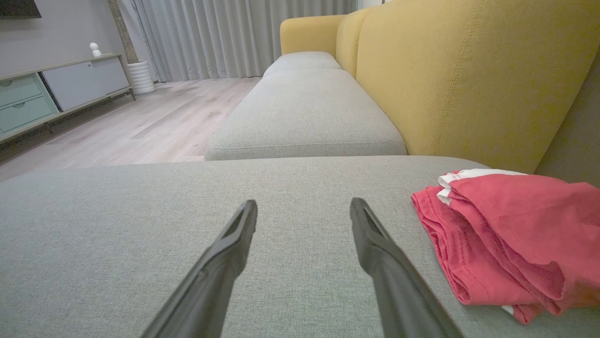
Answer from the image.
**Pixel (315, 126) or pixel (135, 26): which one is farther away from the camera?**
pixel (135, 26)

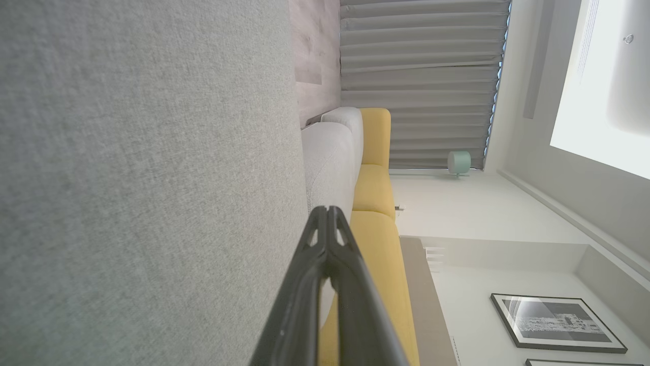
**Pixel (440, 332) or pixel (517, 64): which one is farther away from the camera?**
pixel (517, 64)

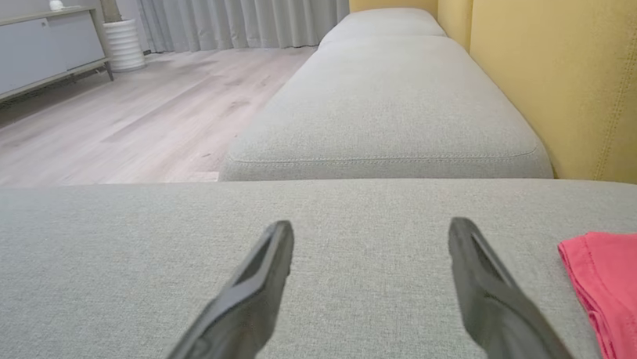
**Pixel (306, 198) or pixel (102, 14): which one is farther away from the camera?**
pixel (102, 14)

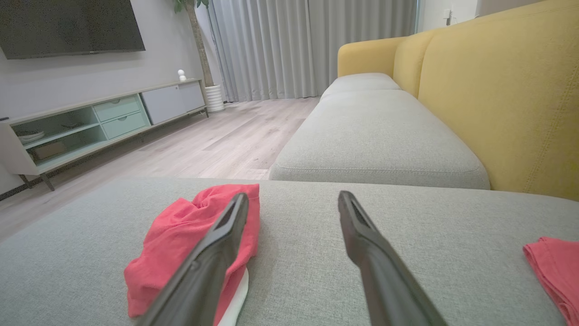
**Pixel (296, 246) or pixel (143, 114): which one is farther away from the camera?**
pixel (143, 114)

